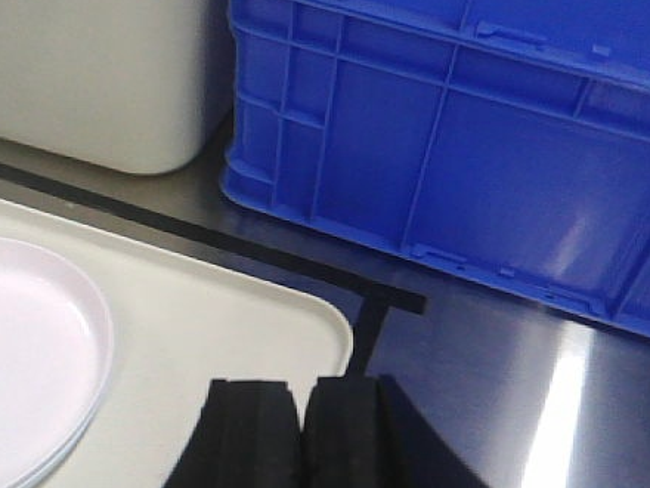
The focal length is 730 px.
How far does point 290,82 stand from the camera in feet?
1.45

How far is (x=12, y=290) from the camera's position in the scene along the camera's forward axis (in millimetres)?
428

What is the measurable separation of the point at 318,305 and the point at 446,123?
0.427ft

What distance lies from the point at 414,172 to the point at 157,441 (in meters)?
0.22

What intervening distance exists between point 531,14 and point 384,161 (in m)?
0.12

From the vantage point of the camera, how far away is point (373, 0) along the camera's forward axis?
1.285 ft

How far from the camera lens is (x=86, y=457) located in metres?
0.36

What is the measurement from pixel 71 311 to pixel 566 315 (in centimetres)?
30.5

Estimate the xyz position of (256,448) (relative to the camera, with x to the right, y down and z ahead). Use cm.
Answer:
(-0.9, 2.8, 10.0)

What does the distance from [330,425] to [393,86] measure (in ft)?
1.10

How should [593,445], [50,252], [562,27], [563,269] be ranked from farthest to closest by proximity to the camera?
1. [563,269]
2. [50,252]
3. [593,445]
4. [562,27]

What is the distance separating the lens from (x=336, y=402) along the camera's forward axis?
4.44 inches

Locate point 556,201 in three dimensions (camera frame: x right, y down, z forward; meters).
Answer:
(0.135, -0.025, 0.434)

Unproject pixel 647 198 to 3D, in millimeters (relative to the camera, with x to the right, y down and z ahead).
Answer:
(177, -25, 412)

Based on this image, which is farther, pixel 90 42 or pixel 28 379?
pixel 90 42

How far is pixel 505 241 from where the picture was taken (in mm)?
463

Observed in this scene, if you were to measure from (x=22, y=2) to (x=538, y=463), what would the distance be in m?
0.40

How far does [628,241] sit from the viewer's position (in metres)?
0.43

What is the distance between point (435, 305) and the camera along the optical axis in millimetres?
467

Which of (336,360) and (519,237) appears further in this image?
(519,237)

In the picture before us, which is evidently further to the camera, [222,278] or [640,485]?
[222,278]

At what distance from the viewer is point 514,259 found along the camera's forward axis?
469 mm

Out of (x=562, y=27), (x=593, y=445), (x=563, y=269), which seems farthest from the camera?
(x=563, y=269)
